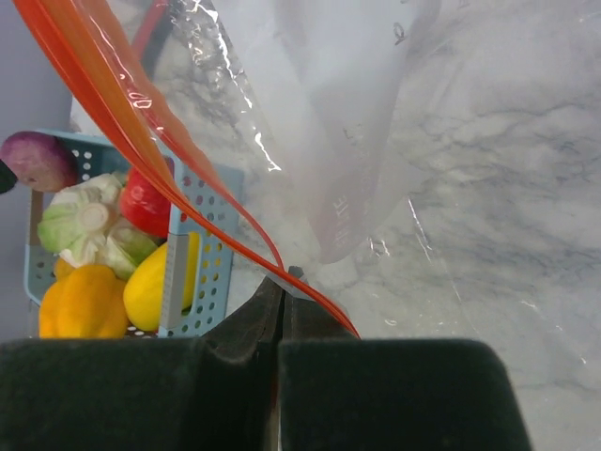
Operator: From the camera, how far is the spot at pixel <551, 132>? In centimeters, please.
Robot: The depth is 21.7 cm.
Operator: How far away from the viewer does the spot at pixel <50, 77> sit? In centimeters, please.
Robot: Depth: 56.9 cm.
Operator: How far from the camera would you say the spot at pixel <536, 148> is? In centimeters, please.
Robot: Looks like 22.1 cm.
Operator: The spot at pixel <132, 171> — depth? In centimeters, please.
Robot: I'd estimate 34.1 cm.
Operator: Would the spot at pixel <431, 50> be farther from the viewpoint than the spot at pixel <341, 199>?
Robot: No.
Operator: Range to the spot at pixel <488, 318>? In centimeters, please.
Robot: About 23.9 cm.
Operator: Compute the norm of the vector from the spot at pixel <431, 50> to the spot at pixel <536, 148>. In centimeters, please.
Robot: About 9.8 cm apart.
Operator: How far does the spot at pixel <132, 171> sit from the spot at pixel <341, 199>? In centimeters, please.
Robot: 19.6 cm or so.
